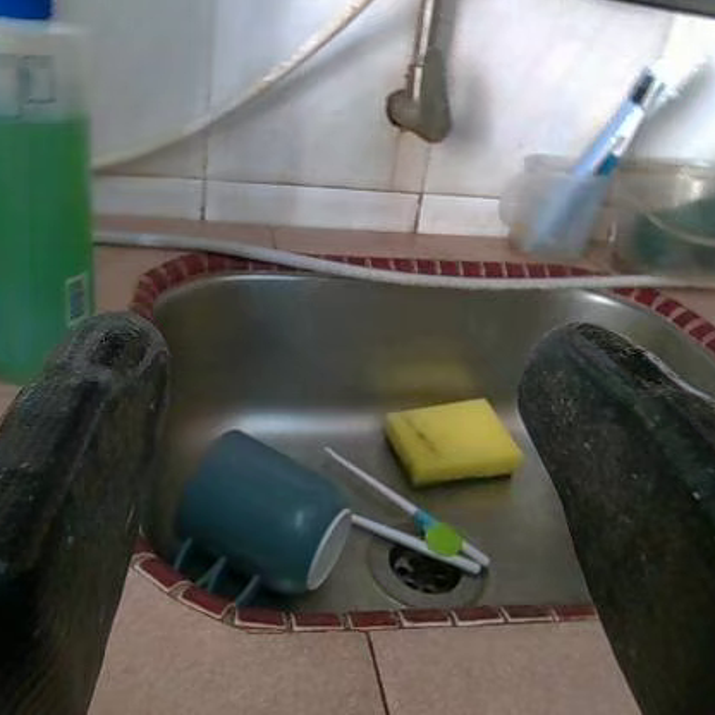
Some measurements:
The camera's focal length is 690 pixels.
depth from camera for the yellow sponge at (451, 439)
0.562 m
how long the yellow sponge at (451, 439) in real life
0.099 m
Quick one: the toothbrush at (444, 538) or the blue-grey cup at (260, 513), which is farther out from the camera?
The toothbrush
